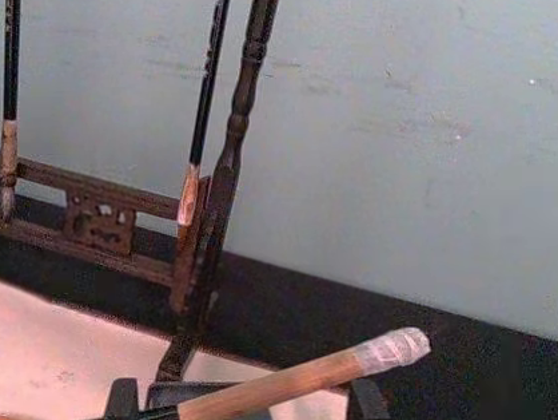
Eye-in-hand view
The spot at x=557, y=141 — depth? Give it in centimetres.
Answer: 43.8
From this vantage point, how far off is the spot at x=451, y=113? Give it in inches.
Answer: 17.4
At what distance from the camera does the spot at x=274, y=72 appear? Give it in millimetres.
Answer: 449
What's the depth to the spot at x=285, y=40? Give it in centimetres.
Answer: 43.9
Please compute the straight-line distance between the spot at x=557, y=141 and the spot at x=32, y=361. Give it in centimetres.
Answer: 41.9
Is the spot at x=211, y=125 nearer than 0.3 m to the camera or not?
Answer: No
